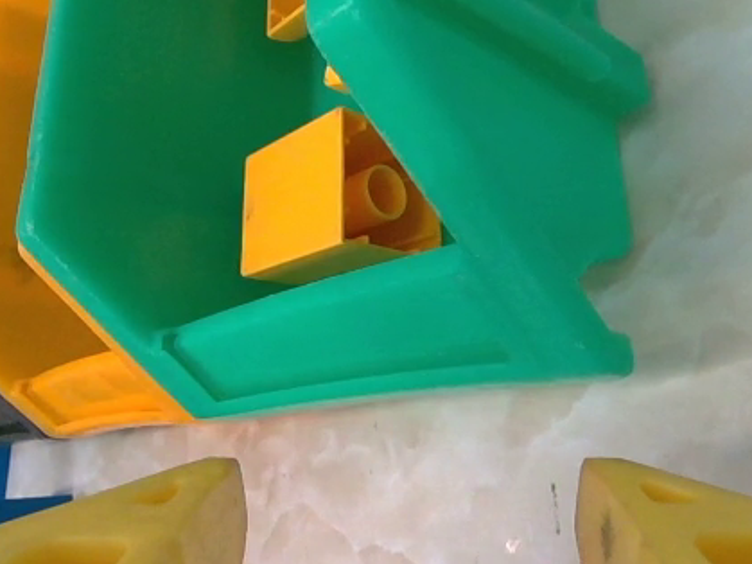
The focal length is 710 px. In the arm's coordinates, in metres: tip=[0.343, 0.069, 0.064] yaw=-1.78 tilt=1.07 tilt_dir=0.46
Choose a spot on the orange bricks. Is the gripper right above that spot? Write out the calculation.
Orange bricks: at (327, 209)
Where the gripper would land: (635, 481)
Gap right in the picture ~ -0.044 m
Gap up in the picture ~ 0.055 m
Picture right, in the arm's axes = (cos(yaw), sin(yaw)) = (cos(-1.78), sin(-1.78)) = (-0.208, -0.978)
Picture up, in the arm's axes = (-sin(yaw), cos(yaw)) = (0.978, -0.208)
Move = gap right * picture right + gap up * picture up = -0.044 * (-0.208, -0.978) + 0.055 * (0.978, -0.208) = (0.063, 0.032) m
New position = tip + move = (0.343, 0.069) + (0.063, 0.032) = (0.406, 0.101) m
Distance to move = sqrt(0.063**2 + 0.032**2) = 0.071 m
Lined up (within 0.02 m)? 0.071 >= 0.02, so no
